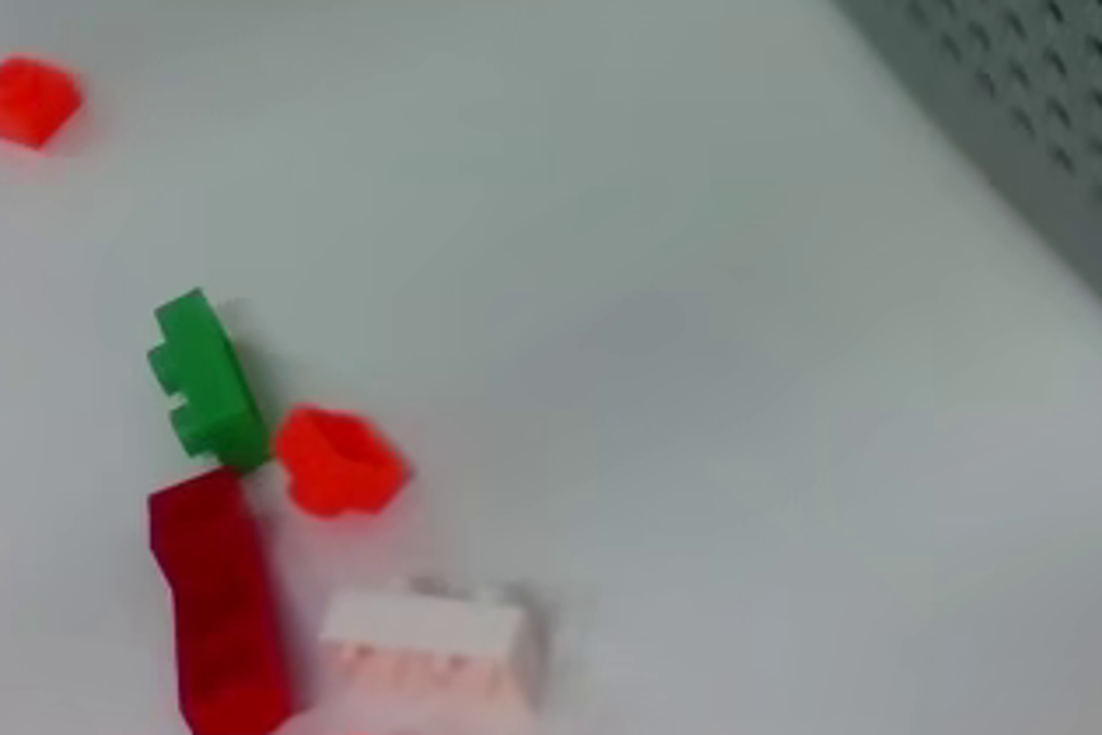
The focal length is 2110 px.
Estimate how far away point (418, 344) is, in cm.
37.0
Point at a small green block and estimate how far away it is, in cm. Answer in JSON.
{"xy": [194, 358], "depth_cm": 36.5}
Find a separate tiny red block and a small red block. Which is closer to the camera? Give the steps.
Separate tiny red block: pixel (341, 463), depth ≈ 34.2 cm
Small red block: pixel (33, 96), depth ≈ 42.9 cm
Depths: 34.2 < 42.9
Closer: separate tiny red block
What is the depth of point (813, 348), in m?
0.35
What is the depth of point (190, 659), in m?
0.32
